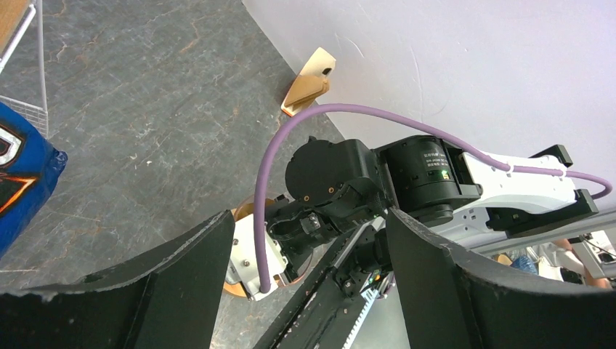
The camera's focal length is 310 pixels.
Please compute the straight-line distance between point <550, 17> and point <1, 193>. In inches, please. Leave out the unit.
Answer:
33.2
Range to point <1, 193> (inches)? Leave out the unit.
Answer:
9.1
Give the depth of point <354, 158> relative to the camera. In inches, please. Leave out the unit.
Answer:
9.6
